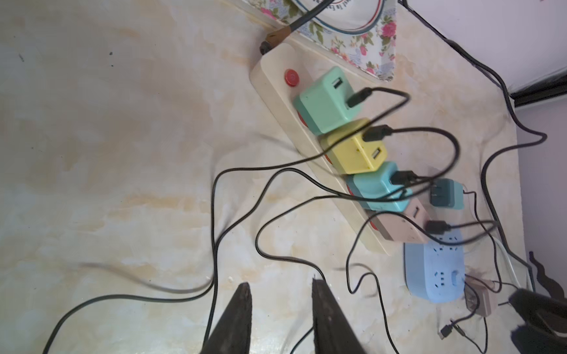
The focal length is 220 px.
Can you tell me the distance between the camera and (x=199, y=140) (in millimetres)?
194

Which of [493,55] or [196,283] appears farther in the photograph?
[493,55]

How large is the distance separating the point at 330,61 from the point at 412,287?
0.299 meters

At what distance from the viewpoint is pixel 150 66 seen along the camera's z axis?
181 mm

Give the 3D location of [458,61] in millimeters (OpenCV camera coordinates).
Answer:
(355, -220, 451)

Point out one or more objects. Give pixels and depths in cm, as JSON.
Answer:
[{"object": "cream power strip", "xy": [275, 86], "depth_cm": 20.7}]

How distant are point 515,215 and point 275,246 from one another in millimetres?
601

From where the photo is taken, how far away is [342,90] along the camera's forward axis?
0.176m

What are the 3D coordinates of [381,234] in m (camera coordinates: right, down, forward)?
(0.105, 0.057, 0.238)

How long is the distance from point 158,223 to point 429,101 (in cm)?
43.8

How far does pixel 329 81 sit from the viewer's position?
171 mm

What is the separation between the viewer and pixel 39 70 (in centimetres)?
14.7

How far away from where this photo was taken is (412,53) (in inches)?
14.69

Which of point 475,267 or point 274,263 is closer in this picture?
point 274,263

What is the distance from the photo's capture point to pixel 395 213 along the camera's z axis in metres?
0.203

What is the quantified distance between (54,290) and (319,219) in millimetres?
221

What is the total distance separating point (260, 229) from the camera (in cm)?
21.5

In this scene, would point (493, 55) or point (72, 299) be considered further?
point (493, 55)
